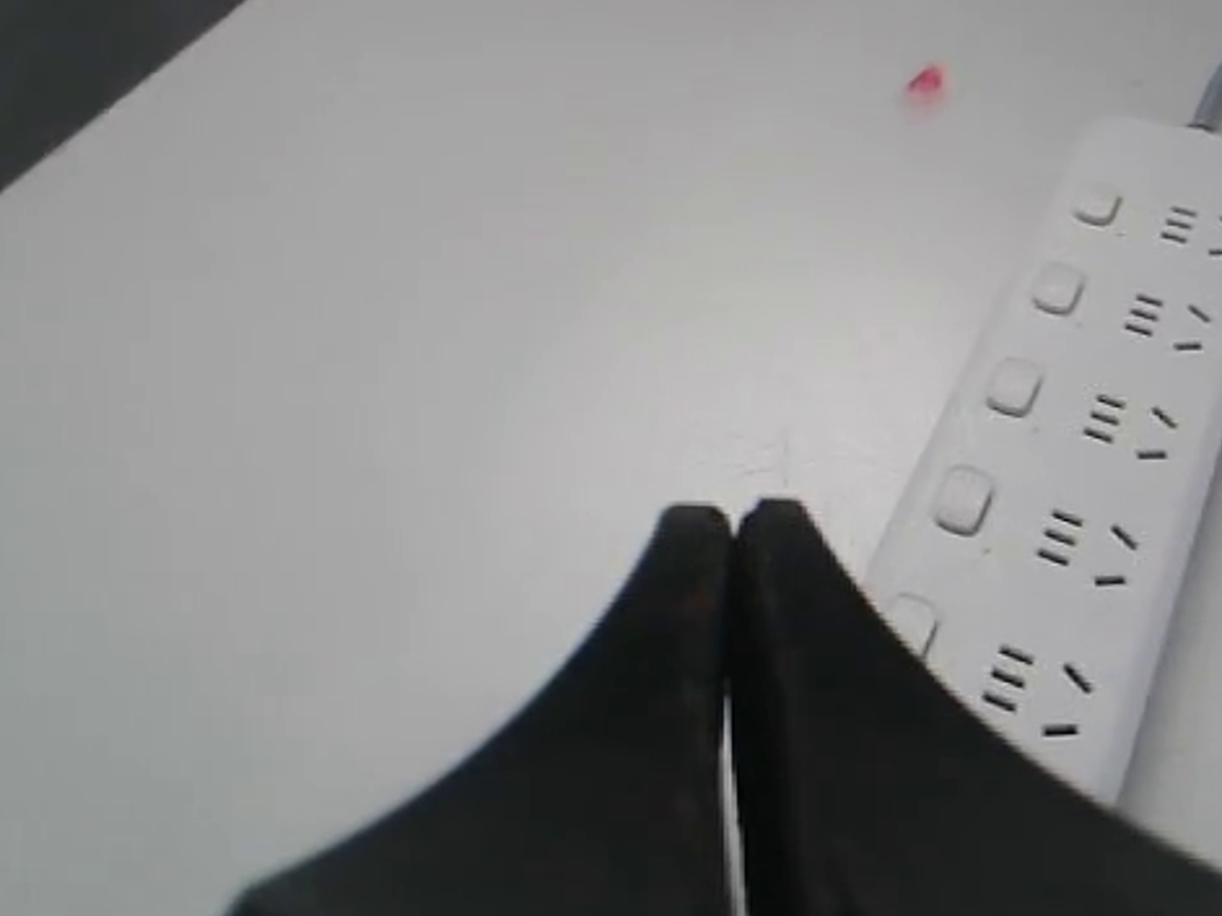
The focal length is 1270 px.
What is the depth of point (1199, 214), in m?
0.40
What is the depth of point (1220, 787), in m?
0.31
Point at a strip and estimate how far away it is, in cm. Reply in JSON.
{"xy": [1122, 411], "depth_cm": 34.8}
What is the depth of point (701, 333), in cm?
42.0
